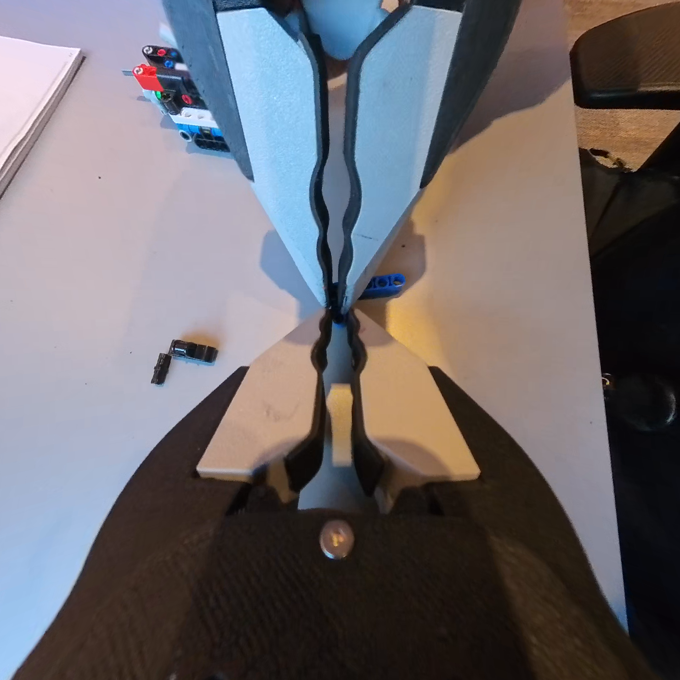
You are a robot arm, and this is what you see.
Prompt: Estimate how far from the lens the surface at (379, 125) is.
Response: The depth is 8.7 cm.

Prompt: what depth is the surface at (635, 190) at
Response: Depth: 25.1 cm.

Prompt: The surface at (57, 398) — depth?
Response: Estimated at 14.9 cm.

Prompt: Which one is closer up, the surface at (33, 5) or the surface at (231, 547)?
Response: The surface at (231, 547) is in front.

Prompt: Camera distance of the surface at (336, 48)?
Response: It's roughly 9.5 cm from the lens.

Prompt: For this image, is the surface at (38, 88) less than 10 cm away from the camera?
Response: no

